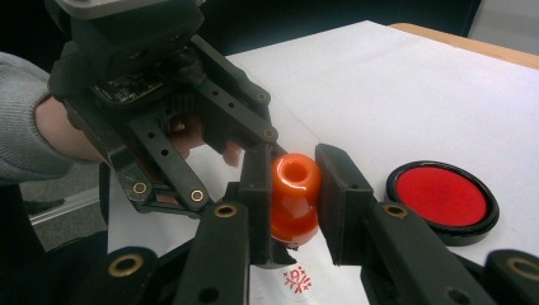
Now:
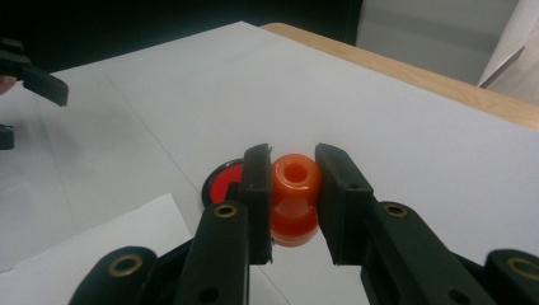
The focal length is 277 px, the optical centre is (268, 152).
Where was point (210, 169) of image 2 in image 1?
[379, 167]
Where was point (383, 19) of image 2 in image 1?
[504, 23]
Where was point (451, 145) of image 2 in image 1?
out of view
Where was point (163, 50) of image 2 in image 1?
[293, 46]
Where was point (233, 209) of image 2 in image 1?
on the gripper
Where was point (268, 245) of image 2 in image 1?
on the gripper
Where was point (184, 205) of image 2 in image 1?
hidden
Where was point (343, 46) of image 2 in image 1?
[494, 47]
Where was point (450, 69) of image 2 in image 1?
out of view
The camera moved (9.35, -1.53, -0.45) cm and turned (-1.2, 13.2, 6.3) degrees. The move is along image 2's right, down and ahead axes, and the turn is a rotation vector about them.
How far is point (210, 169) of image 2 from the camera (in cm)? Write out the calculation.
Match in image 1: (379, 167)
Lens distortion: small
Corrected for the turn = (379, 167) rotated by (1.2, -13.2, -6.3) degrees = (311, 152)
Shift in x = 311 - 210 = 101 px
Pixels from centre = 311 - 268 = 43 px
Depth = (focal length · move right - pixels from centre · move ahead) / shift = (277 · 9.35 - 43 · (-0.45)) / 101 = (2589.95 - (-19.35)) / 101 = 2609.3 / 101 = 25.8 cm
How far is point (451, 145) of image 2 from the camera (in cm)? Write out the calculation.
Match in image 1: out of view, so can't triangulate
Estimated depth ≈ 26.8 cm
